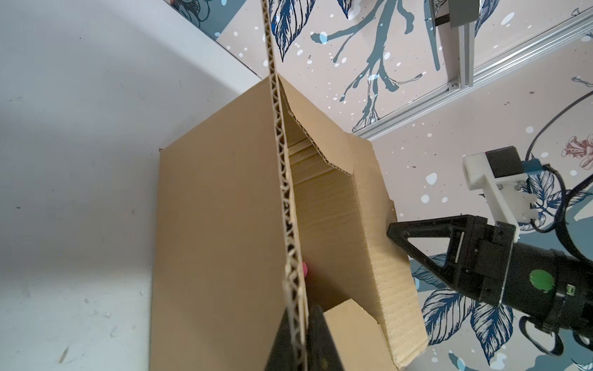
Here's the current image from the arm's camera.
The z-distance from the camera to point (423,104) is 749 mm.
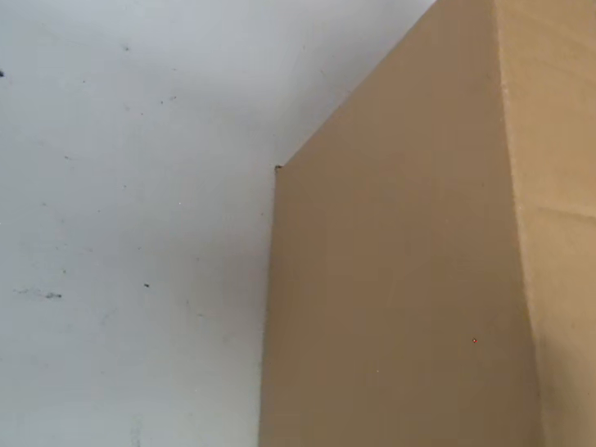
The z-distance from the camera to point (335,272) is 213 mm.
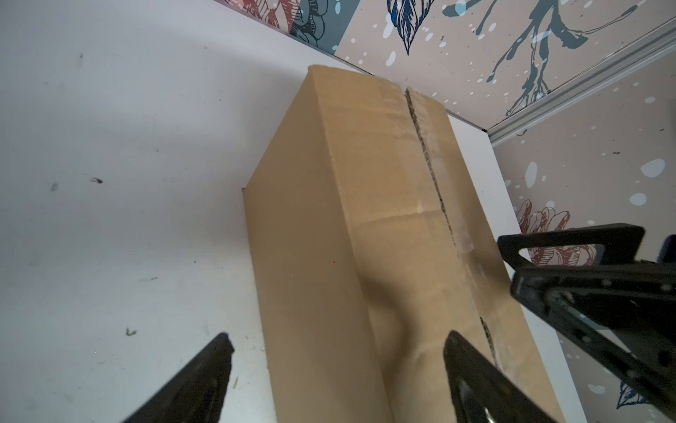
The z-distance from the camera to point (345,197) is 112 mm.
